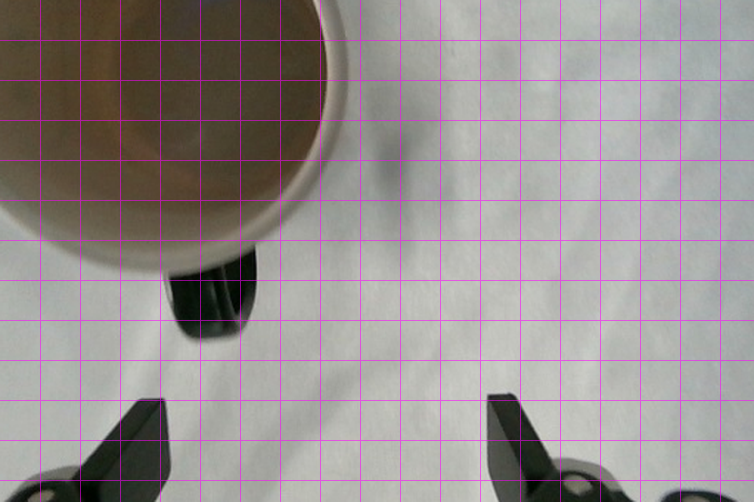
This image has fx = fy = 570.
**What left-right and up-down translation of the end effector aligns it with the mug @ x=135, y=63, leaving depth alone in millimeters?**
left 72 millimetres, up 103 millimetres

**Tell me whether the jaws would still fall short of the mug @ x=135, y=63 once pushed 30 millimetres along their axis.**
yes

